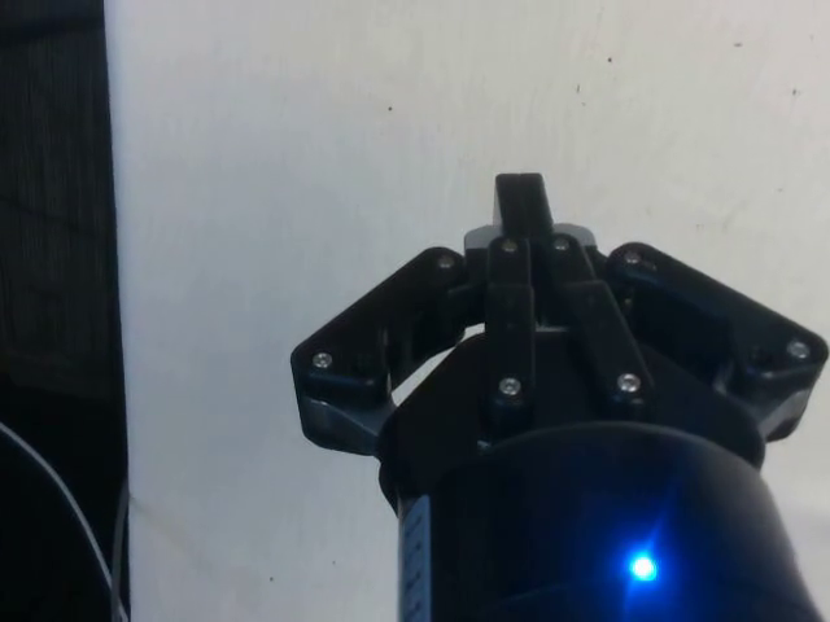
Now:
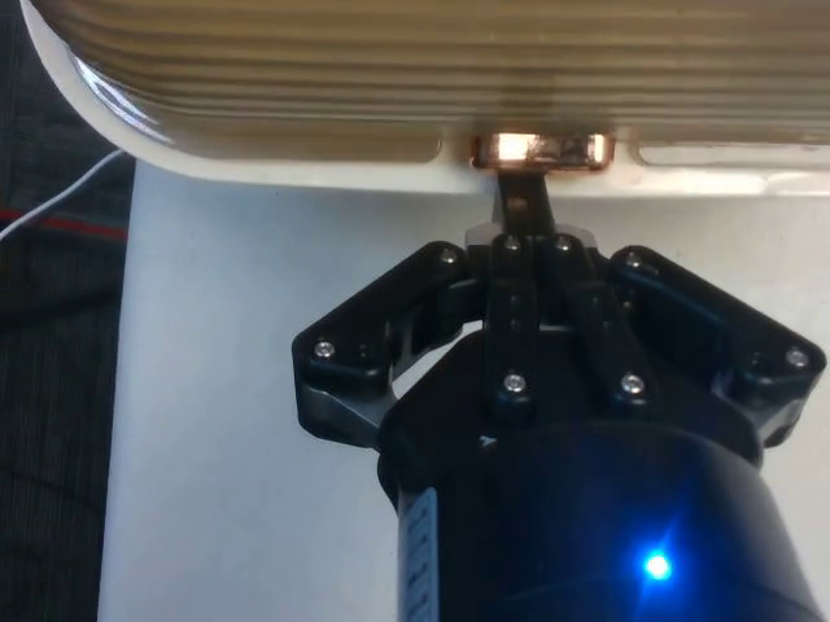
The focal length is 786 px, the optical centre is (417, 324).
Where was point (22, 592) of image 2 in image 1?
[46, 327]
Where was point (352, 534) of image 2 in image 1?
[323, 187]
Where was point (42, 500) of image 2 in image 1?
[51, 243]
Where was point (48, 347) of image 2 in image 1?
[33, 93]
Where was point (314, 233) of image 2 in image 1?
out of view
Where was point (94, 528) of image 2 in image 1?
[103, 266]
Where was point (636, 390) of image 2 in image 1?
moved
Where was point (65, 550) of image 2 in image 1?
[80, 287]
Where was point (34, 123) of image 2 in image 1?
out of view
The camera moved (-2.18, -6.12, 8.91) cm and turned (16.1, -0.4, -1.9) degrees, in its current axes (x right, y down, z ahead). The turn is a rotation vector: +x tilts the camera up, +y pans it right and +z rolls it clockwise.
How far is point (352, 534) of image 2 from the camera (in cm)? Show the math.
In image 1: (323, 187)
Lens distortion: small
With the camera's turn undone = (323, 187) rotated by (-16.1, 0.4, 1.9) degrees = (330, 407)
Shift in y = 407 - 534 = -127 px
Pixels from centre = 407 - 324 = 83 px
Depth = (focal length × move down - pixels from centre × move ahead) / shift = (786 × (-6.12) - 83 × 8.91) / (-127) = (-4810.32 - 739.53) / (-127) = -5549.85 / (-127) = 43.7 cm
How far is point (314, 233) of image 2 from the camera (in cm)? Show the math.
In image 1: out of view, so can't triangulate
Estimated depth ≈ 41.1 cm
